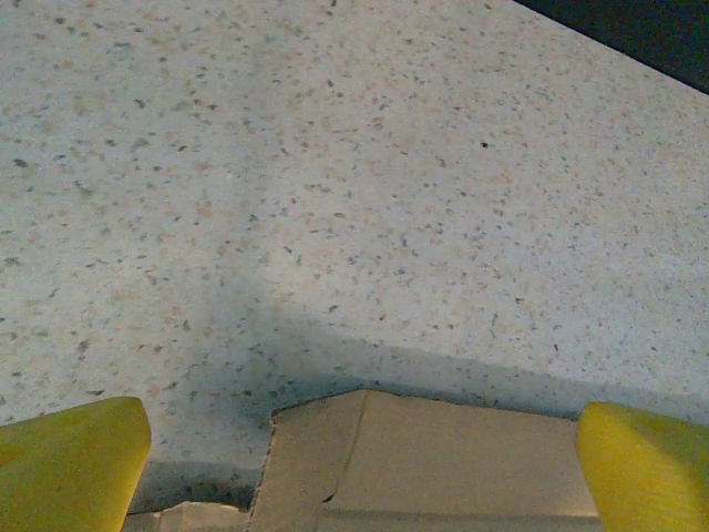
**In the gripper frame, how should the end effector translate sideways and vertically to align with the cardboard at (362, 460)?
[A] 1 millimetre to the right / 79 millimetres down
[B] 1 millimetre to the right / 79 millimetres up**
A

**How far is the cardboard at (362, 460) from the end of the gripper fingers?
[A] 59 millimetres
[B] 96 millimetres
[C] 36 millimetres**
B

